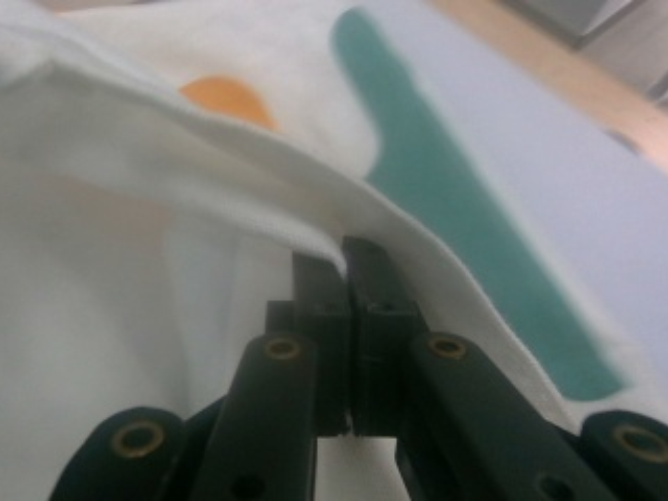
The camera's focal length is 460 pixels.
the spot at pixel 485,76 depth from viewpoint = 34 cm
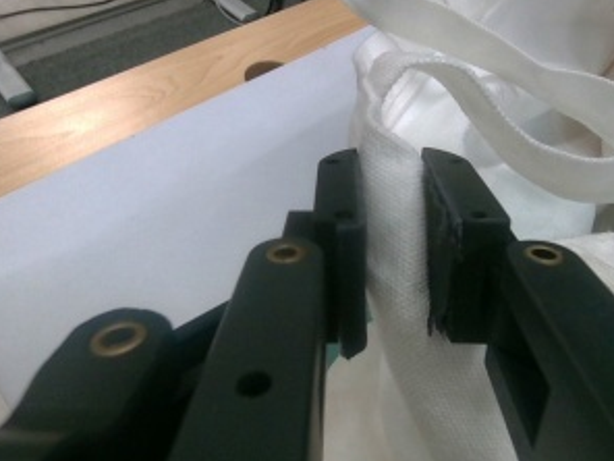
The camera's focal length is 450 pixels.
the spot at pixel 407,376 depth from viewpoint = 10 cm
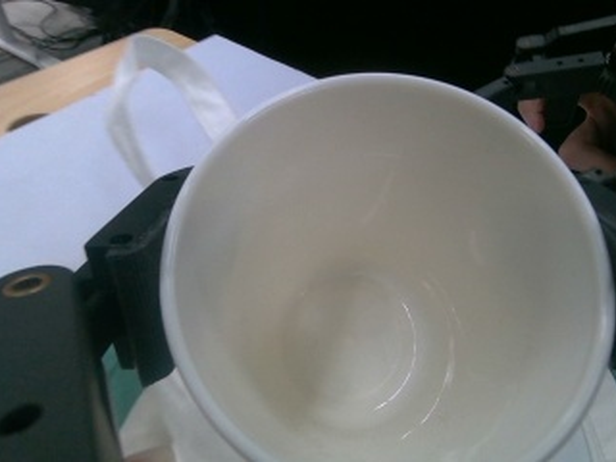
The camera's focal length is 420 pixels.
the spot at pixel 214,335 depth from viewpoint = 9 cm
